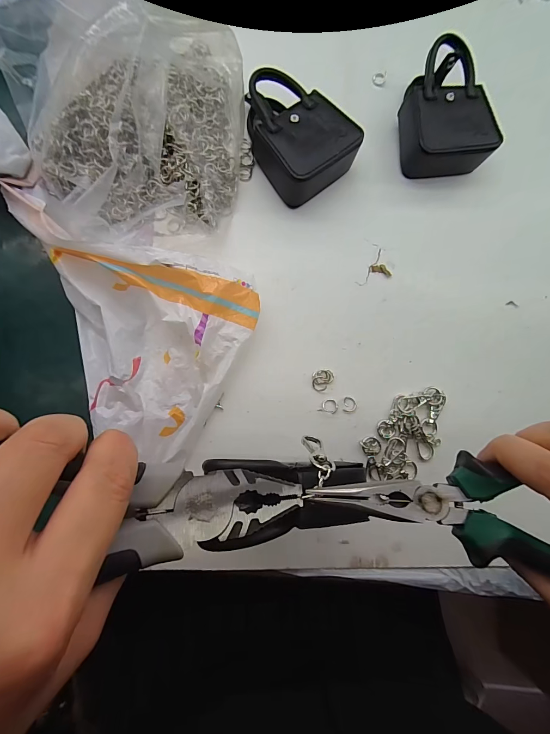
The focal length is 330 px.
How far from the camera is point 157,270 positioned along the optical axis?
0.758 feet

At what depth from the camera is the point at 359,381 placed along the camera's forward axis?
27.9 centimetres

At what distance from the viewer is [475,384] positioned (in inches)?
11.21

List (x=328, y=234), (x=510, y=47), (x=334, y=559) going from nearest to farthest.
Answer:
(x=334, y=559) → (x=328, y=234) → (x=510, y=47)

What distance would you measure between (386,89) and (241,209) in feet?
0.623

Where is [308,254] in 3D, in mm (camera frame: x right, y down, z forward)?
(29, -98, 289)

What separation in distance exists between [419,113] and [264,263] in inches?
7.09

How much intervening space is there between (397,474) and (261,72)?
1.124 feet

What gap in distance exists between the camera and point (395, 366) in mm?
282

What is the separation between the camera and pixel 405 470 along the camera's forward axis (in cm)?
26.5

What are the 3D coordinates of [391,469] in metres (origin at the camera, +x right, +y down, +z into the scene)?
(0.094, 0.083, 0.266)

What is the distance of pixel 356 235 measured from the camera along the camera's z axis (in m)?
0.296

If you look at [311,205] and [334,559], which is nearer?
[334,559]

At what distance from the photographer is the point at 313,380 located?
27.2 centimetres

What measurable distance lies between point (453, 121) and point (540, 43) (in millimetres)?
195

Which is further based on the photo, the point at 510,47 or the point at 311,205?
the point at 510,47

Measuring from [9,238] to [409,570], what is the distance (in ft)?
1.358

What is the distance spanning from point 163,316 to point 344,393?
156 millimetres

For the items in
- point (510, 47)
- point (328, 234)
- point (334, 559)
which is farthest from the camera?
point (510, 47)

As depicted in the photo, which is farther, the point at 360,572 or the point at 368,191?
the point at 368,191

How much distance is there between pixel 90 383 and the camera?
25.1 centimetres

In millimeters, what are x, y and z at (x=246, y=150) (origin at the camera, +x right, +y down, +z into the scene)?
(-25, -191, 292)

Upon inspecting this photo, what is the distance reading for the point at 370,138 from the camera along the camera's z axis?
306 mm
